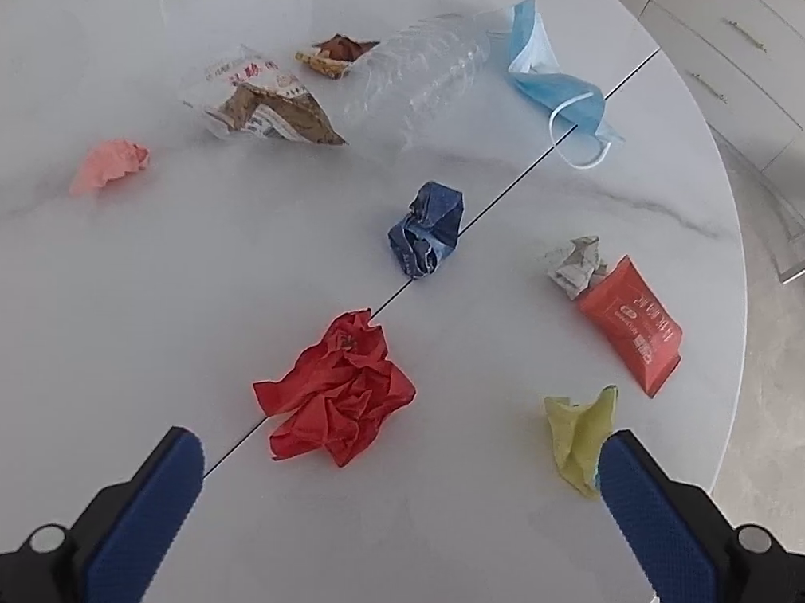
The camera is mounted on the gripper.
Compute the real length of the blue wad at (427, 229).
=> ~0.057 m
What does the blue wad at (427, 229) measure across?
=> ~0.037 m
How long would a straight line from the white oval table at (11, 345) to the red crumpled paper at (338, 397) be?
=> ~0.212 m
Farther one, the pink wad at (111, 166) or the white oval table?
=> the pink wad
Of the two, the snack bag and the blue face mask, which is closest to the camera?
=> the snack bag
